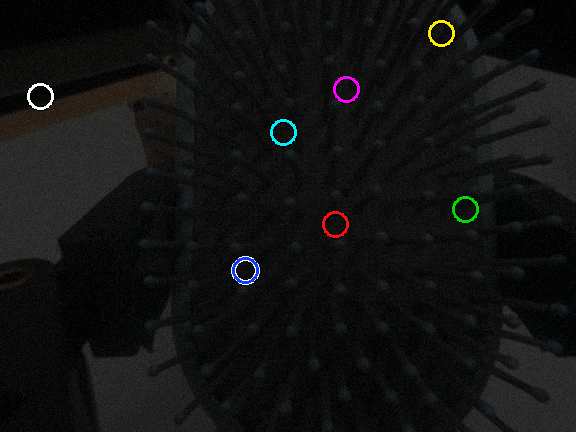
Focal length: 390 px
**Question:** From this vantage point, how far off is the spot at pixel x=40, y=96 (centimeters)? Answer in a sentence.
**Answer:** The camera is 155.9 centimetres from the spot at pixel x=40, y=96.

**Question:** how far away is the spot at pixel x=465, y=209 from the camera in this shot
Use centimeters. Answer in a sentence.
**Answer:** The spot at pixel x=465, y=209 sits about 9.2 centimetres away.

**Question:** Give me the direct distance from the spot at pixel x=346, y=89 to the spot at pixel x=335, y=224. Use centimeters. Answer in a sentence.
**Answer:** That's roughly 3.3 centimetres.

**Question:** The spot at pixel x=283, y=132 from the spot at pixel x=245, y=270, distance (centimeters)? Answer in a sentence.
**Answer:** My estimate is 3.4 centimetres.

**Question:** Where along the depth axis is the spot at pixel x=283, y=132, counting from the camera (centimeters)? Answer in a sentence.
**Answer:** I'd say 9.4 centimetres.

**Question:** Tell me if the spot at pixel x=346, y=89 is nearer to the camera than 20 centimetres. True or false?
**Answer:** true

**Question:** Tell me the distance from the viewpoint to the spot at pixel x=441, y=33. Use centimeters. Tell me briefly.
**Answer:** 9.0 centimetres from the camera.

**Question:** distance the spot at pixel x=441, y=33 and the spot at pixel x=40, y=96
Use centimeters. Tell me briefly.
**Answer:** Estimated: 182.0 centimetres.

